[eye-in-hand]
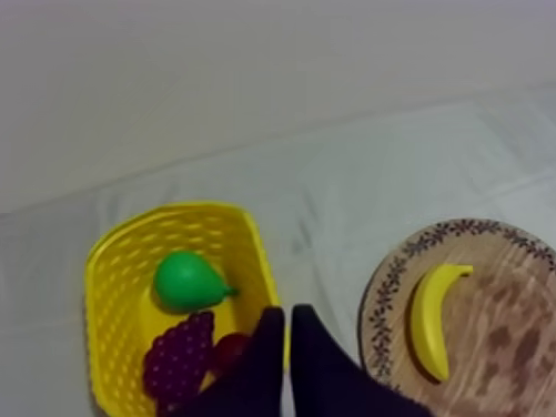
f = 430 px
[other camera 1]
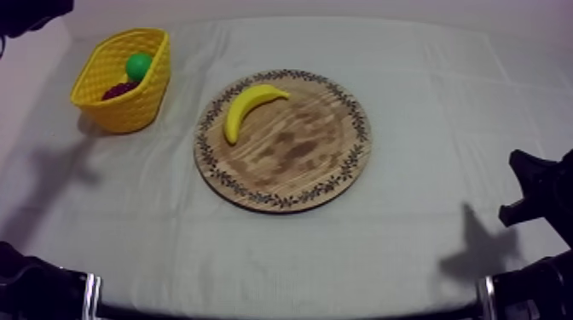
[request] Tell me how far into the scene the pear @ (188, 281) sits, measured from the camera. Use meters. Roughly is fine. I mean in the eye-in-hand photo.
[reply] 0.48 metres
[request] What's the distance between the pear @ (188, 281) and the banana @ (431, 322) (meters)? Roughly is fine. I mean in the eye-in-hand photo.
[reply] 0.28 metres
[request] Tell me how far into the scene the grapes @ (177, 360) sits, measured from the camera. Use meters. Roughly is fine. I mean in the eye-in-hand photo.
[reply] 0.43 metres
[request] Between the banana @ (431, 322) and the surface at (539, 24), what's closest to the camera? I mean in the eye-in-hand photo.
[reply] The banana @ (431, 322)
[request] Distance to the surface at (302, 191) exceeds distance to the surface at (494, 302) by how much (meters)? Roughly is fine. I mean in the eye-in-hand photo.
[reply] 0.15 metres
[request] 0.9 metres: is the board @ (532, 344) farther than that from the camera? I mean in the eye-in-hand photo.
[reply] No
